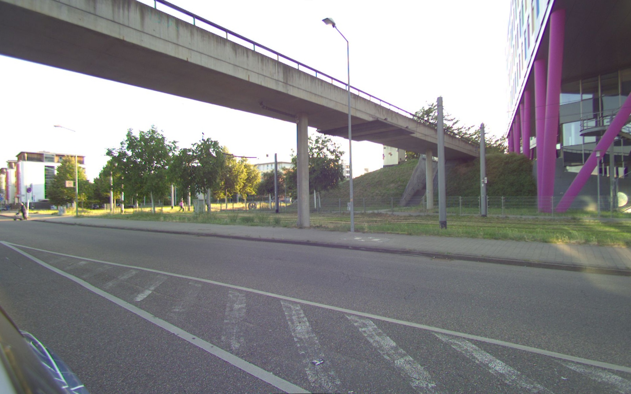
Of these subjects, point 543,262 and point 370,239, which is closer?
point 543,262

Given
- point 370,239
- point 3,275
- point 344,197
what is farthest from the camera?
point 344,197

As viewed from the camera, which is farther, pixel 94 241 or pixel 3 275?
pixel 94 241

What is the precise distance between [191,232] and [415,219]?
15.5 meters

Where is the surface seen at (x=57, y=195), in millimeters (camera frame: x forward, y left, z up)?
(64864, 50179, 9)

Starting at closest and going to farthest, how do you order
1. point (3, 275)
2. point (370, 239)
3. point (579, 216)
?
1. point (3, 275)
2. point (370, 239)
3. point (579, 216)

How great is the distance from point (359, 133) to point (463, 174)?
64.2ft

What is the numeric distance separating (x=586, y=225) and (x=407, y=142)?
43.6 feet

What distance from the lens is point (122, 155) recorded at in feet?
89.0

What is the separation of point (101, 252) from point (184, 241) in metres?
3.49

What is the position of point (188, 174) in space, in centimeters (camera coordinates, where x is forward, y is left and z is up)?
(2305, 861, 145)

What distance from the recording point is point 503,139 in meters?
67.3

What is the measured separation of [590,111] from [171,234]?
116ft

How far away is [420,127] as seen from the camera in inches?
1006

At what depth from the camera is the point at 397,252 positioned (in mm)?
9698

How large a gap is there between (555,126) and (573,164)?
12.1 metres

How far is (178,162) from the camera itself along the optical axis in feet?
73.9

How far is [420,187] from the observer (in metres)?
42.2

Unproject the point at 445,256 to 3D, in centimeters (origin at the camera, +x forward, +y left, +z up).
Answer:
(890, -367, -160)

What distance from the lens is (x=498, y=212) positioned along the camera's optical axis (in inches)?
978

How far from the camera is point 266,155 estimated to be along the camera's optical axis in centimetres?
3208

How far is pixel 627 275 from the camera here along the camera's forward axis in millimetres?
6637

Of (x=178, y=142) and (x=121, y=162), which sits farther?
(x=178, y=142)
